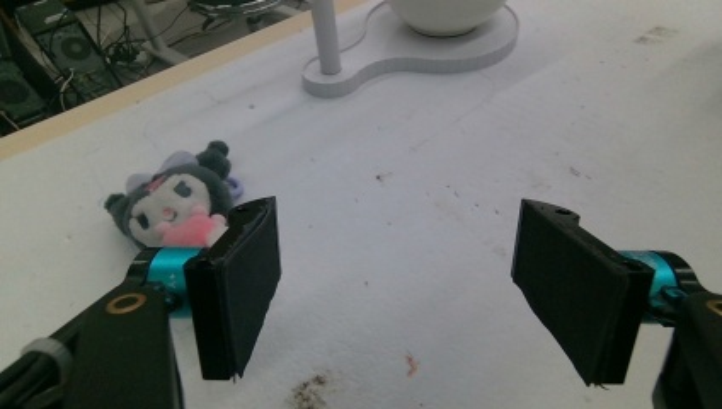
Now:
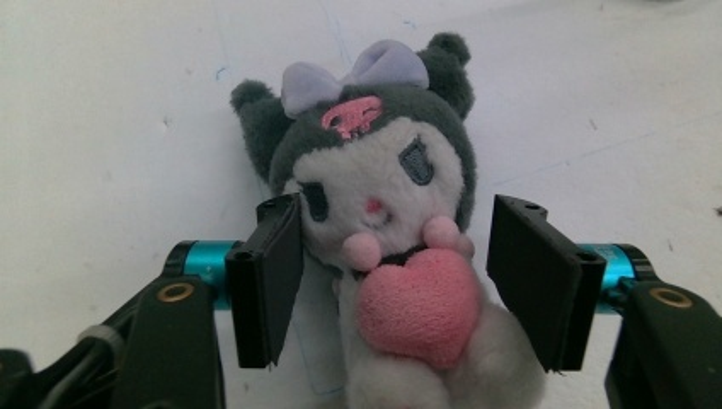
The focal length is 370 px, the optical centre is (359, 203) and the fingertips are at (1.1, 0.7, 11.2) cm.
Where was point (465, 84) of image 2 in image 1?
[222, 159]
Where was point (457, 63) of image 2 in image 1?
[218, 152]
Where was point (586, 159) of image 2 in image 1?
[311, 176]
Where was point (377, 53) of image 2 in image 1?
[171, 158]
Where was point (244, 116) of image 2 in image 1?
[112, 210]
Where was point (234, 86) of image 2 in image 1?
[105, 199]
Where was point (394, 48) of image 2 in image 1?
[178, 153]
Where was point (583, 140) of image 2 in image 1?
[308, 168]
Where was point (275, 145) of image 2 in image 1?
[124, 211]
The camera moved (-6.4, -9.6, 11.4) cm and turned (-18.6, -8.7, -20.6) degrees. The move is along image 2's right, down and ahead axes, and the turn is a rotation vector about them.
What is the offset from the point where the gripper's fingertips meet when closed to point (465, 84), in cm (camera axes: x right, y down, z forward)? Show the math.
Same point in image 1: (222, 159)
Lens distortion: small
Corrected for the turn = (222, 159) rotated by (18.6, 8.7, 20.6) degrees = (318, -6)
Shift in x = 318 - 465 = -147 px
Pixels from centre = 318 - 359 = -41 px
Depth = (focal length * move right - pixels from centre * move ahead) / shift = (370 * (-6.4) - (-41) * 11.4) / (-147) = (-2368 - (-467.4)) / (-147) = -1900.6 / (-147) = 12.9 cm
Right of the camera = (x - centre x) * depth / focal length = (465 - 359) * 12.9 / 370 = 3.7 cm
Down from the camera = (y - centre y) * depth / focal length = (84 - 203) * 12.9 / 370 = -4.1 cm
Offset = (right, down, depth) - fingertips = (3.7, -4.1, 12.9) - (1.1, 0.7, 11.2) = (2.6, -4.8, 1.7) cm
Would the fingertips close on that exact spot? no
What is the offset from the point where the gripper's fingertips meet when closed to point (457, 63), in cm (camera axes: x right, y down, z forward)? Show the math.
Same point in image 1: (218, 152)
Lens distortion: small
Corrected for the turn = (218, 152) rotated by (18.6, 8.7, 20.6) degrees = (317, -16)
Shift in x = 317 - 457 = -140 px
Pixels from centre = 317 - 359 = -42 px
Depth = (focal length * move right - pixels from centre * move ahead) / shift = (370 * (-6.4) - (-42) * 11.4) / (-140) = (-2368 - (-478.8)) / (-140) = -1889.2 / (-140) = 13.5 cm
Right of the camera = (x - centre x) * depth / focal length = (457 - 359) * 13.5 / 370 = 3.6 cm
Down from the camera = (y - centre y) * depth / focal length = (63 - 203) * 13.5 / 370 = -5.1 cm
Offset = (right, down, depth) - fingertips = (3.6, -5.1, 13.5) - (1.1, 0.7, 11.2) = (2.5, -5.8, 2.3) cm
Would the fingertips close on that exact spot? no
